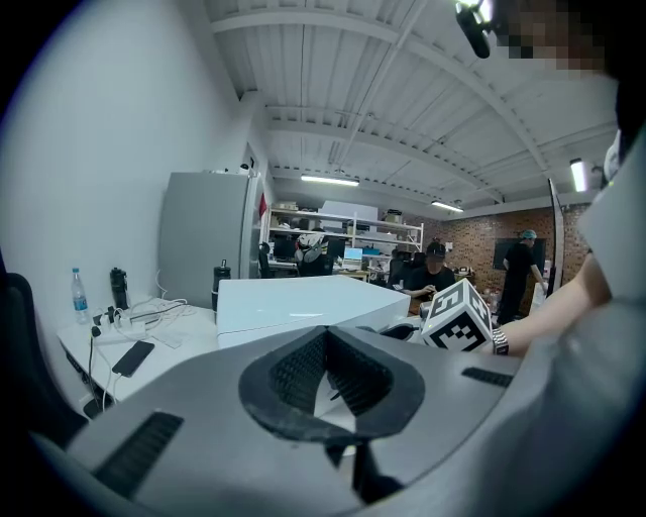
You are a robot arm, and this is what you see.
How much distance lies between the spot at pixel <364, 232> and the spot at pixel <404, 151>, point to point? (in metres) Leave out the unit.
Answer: 2.214
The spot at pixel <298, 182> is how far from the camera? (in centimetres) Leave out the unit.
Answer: 370.5
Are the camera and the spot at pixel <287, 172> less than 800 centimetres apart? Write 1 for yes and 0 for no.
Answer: 1
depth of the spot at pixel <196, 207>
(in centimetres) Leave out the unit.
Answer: 66.8
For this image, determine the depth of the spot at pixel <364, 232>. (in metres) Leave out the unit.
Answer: 3.955
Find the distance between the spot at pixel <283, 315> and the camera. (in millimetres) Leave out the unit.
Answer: 236
